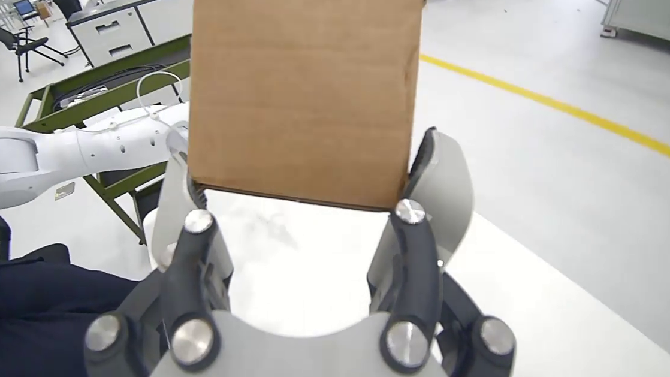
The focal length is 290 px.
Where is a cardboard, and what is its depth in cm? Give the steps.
Location: (305, 75)
Edges: (190, 72), (415, 84)
Apparent size = √((415 - 190)² + (84 - 72)²) = 225 px
Real size ≈ 7.5 cm
Depth = focal length × real size / apparent size = 290 × 7.5 / 225 = 9.7 cm
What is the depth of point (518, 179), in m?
1.23
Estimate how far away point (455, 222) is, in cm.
7.9
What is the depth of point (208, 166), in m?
0.10
